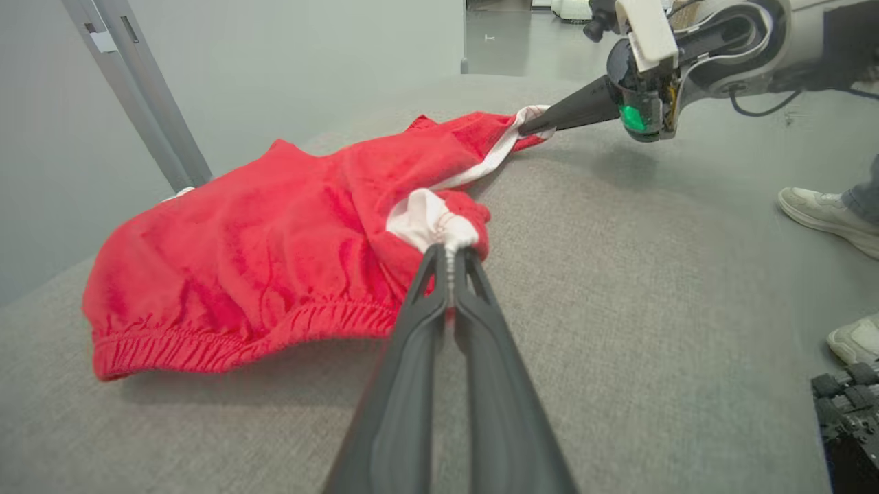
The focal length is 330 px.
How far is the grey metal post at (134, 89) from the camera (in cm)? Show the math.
Real size ≈ 6.9 cm
Endpoints: (118, 99), (162, 75)
Size in pixels = √((162 − 118)² + (99 − 75)²) = 50 px
Distance = focal length × real size / size in pixels = 330 × 6.9 / 50 = 45.5 cm
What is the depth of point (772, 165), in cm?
35.4
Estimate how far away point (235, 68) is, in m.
0.571
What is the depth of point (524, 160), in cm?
32.4
